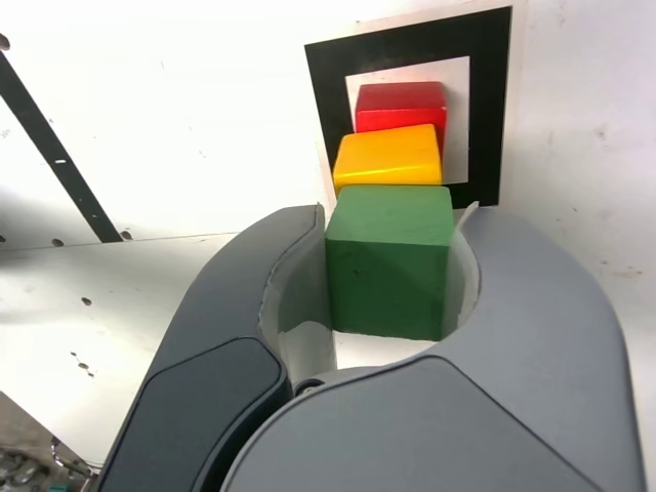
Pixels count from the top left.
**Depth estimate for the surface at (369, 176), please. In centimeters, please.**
15.1 centimetres.

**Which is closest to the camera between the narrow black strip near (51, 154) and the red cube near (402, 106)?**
The red cube.

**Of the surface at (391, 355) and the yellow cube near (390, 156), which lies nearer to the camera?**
The yellow cube near (390, 156).

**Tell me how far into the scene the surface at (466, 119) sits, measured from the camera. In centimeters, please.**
21.2 centimetres.

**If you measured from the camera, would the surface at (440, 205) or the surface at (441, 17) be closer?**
The surface at (440, 205).

